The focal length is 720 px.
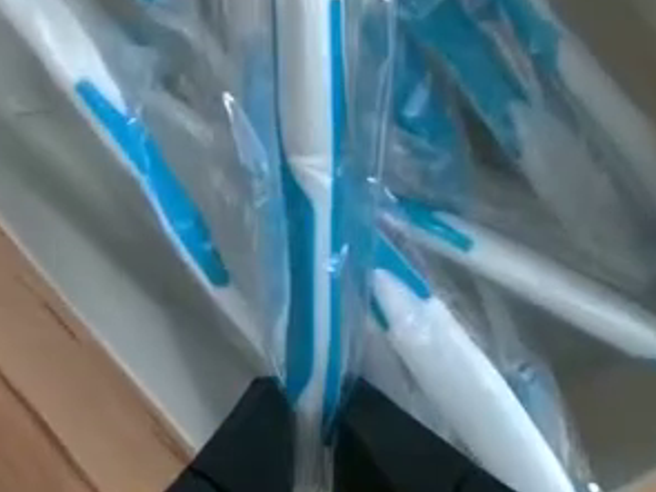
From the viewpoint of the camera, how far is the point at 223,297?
17.5cm

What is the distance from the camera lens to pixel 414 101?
0.160 meters

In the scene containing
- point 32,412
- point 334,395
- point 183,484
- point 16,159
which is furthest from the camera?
point 32,412

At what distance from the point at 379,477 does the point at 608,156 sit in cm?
11.2

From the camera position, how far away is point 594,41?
0.184m

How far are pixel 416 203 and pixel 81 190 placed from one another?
92 millimetres

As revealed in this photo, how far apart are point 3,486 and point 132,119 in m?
0.173

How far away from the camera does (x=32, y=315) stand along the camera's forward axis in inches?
9.18

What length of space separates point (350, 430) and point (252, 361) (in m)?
0.106

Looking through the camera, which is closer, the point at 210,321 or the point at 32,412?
the point at 210,321

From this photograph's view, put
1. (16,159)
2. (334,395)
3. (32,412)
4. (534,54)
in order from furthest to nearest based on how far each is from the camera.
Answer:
(32,412) → (16,159) → (534,54) → (334,395)

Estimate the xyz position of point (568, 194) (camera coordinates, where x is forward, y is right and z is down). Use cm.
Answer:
(16.4, 5.2, -1.1)

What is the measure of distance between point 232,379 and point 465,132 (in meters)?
0.083

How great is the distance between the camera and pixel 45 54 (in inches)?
5.38

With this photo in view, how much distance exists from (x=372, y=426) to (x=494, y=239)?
0.273 ft

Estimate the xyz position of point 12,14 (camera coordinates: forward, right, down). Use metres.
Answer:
(0.133, -0.060, -0.044)

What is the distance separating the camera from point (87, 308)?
0.565 ft

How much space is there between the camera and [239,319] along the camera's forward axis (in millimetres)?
176

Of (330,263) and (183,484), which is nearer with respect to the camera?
(183,484)

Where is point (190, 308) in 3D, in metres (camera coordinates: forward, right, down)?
(0.188, -0.037, 0.017)

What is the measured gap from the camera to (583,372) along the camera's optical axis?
16.7 centimetres

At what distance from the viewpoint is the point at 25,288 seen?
9.12 inches

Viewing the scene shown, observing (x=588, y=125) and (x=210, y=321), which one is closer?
(x=588, y=125)
